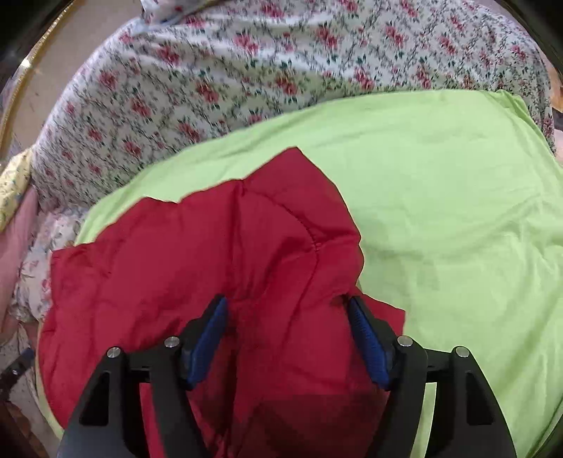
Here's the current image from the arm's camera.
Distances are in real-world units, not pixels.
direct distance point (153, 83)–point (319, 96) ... 12.6 in.
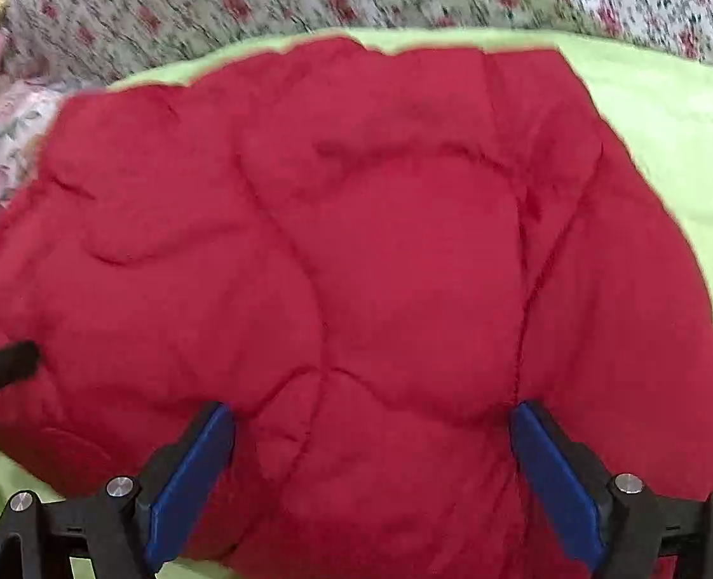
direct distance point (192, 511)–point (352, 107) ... 7.0 in.
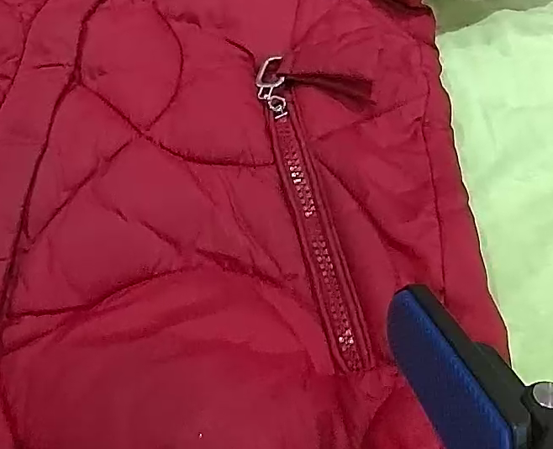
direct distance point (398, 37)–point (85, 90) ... 7.1 in.
